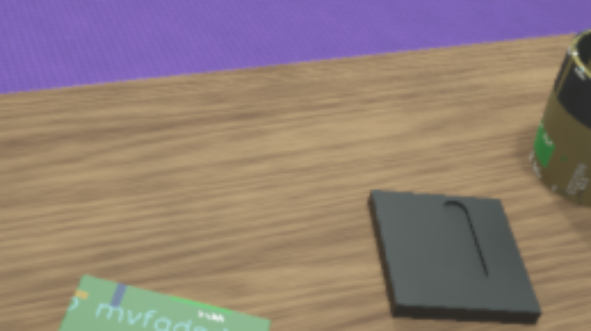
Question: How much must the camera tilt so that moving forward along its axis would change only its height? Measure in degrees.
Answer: 50 deg.

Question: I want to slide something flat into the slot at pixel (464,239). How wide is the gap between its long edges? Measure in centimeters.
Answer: 1.5 cm.

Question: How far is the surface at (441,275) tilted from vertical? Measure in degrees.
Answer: 90 deg.

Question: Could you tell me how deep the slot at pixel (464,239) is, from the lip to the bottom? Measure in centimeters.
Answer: 0.3 cm.

